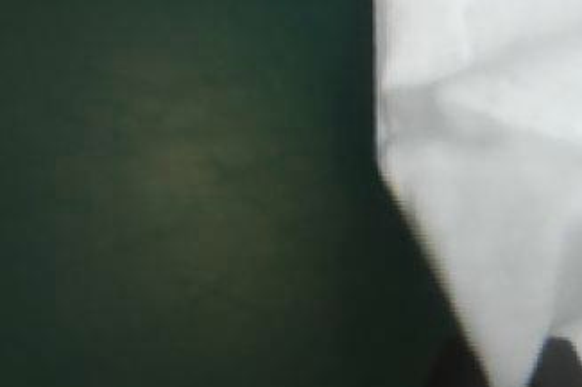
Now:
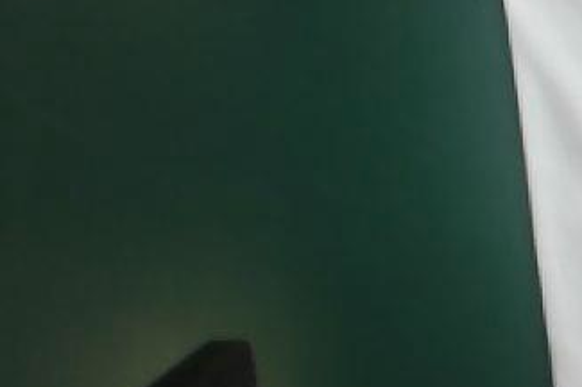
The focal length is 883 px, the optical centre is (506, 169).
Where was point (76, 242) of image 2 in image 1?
out of view
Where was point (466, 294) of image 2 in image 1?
[260, 355]
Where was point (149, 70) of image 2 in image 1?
out of view
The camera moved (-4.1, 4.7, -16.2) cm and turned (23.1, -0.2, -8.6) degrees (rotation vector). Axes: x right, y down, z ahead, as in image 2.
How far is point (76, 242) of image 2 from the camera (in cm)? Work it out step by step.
Match in image 1: out of view, so can't triangulate
Depth by eye ≈ 31.0 cm
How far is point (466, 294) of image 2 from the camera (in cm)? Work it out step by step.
Match in image 1: (260, 355)
Lens distortion: small
Without the rotation = (260, 355) rotated by (-23.1, 0.2, 8.6) degrees = (159, 734)
Disparity in y = 734 - 294 = 440 px
Pixels from centre = 734 - 169 = 565 px
Depth = (focal length · move down - pixels from centre · move ahead) / disparity = (883 · 4.7 - 565 · (-16.2)) / 440 = (4150.1 - (-9153)) / 440 = 13303.1 / 440 = 30.2 cm
